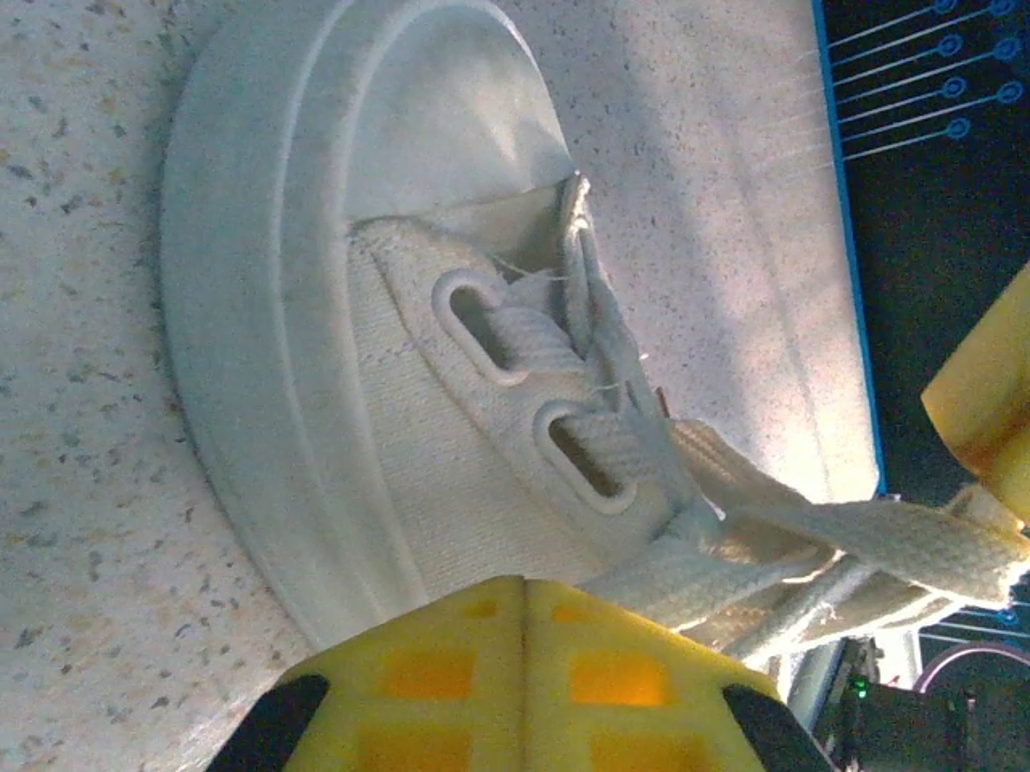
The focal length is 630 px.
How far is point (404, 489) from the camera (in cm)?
11.0
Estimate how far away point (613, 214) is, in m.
0.257
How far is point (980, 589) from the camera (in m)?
0.087
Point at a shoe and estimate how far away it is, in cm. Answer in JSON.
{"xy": [427, 417], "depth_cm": 11.1}
